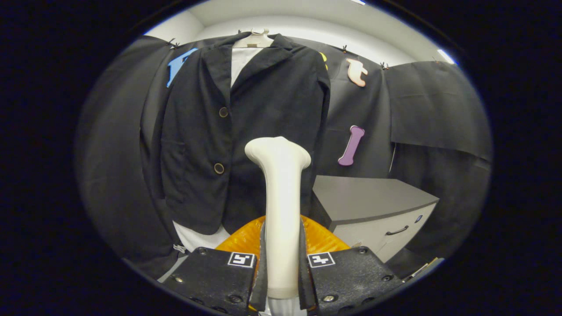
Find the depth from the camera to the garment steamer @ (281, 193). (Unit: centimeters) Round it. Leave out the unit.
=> 12
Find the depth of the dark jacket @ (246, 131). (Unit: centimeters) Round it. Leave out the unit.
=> 26
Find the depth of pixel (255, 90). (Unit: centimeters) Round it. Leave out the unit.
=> 25
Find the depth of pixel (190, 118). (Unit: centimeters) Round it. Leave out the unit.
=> 22
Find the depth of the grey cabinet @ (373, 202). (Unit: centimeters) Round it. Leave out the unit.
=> 31
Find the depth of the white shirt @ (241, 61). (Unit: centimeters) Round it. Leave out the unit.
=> 23
